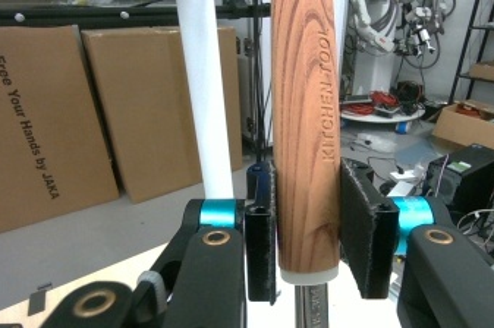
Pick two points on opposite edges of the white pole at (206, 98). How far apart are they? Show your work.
Physical span ≈ 2.1 cm
Opposite edges: (190, 100), (224, 97)
Span in pixels = sqrt((224 - 190)^2 + (100 - 97)^2) = 34 px
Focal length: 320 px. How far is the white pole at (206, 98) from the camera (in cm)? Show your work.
Distance = focal length * physical span / span in pixels = 320 * 2.1 / 34 = 19.8 cm
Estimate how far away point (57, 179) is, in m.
1.584
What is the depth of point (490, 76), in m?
2.469
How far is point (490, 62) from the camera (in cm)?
263.9
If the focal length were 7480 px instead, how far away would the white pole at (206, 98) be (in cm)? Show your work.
Distance = focal length * physical span / span in pixels = 7480 * 2.1 / 34 = 462.0 cm
